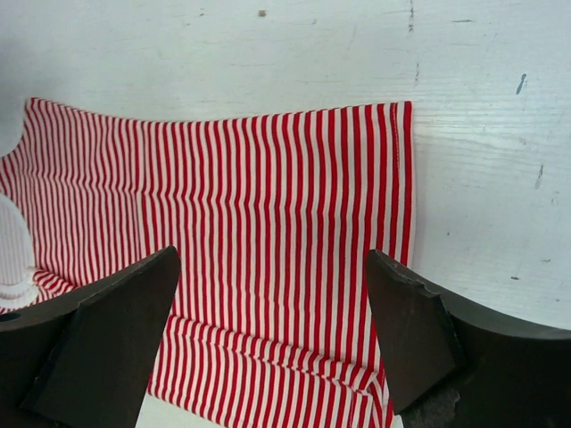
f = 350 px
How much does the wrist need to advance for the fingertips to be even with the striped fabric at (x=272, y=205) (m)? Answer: 0.112 meters
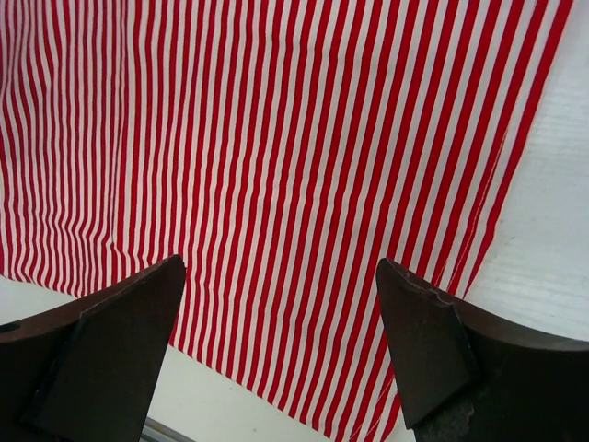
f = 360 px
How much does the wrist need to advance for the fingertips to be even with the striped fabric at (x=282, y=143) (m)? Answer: 0.097 meters
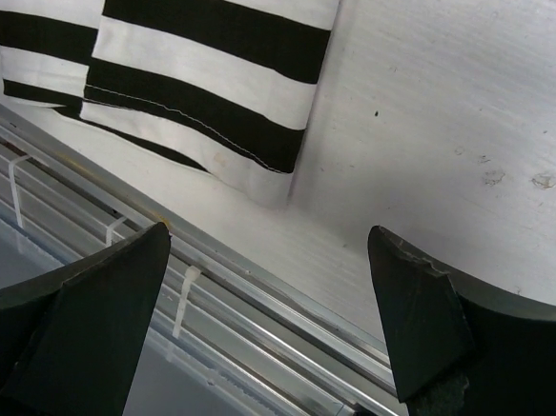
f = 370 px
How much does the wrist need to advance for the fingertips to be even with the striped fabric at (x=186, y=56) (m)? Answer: 0.074 meters
